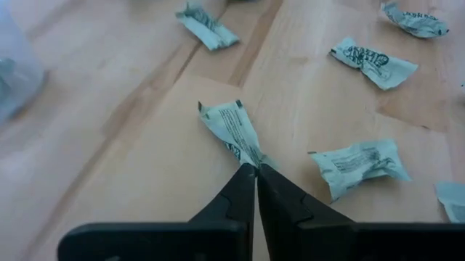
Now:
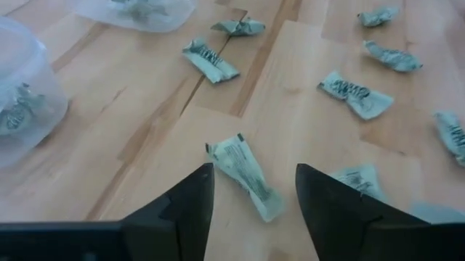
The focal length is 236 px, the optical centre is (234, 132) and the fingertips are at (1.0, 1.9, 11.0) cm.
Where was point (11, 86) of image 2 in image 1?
out of view
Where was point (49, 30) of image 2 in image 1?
out of view
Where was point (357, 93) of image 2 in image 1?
[374, 61]
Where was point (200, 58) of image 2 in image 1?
[196, 22]
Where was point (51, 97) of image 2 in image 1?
[26, 64]
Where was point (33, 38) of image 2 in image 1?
out of view
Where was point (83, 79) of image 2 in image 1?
[64, 48]
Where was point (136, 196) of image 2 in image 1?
[120, 173]
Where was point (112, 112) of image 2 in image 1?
[95, 83]
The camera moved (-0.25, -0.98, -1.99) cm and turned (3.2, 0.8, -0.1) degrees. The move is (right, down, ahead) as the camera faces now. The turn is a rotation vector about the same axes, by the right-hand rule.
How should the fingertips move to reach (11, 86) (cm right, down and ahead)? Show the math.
Match in image 1: out of view, so can't triangulate
Depth ~ 12.2 cm
Right of the camera ~ -11.7 cm
Down from the camera ~ -2.4 cm
From the fingertips = (right, down, depth) - fingertips = (-11.7, -2.4, 12.2) - (1.0, 1.9, 11.0) = (-12.7, -4.3, 1.2) cm
Between the fingers? no
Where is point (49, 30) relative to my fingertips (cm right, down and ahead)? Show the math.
Match in image 1: out of view, so can't triangulate
Depth ~ 23.1 cm
Right of the camera ~ -18.4 cm
Down from the camera ~ -10.1 cm
From the fingertips = (right, down, depth) - fingertips = (-18.4, -10.1, 23.1) - (1.0, 1.9, 11.0) = (-19.4, -12.0, 12.1) cm
Between the fingers? no
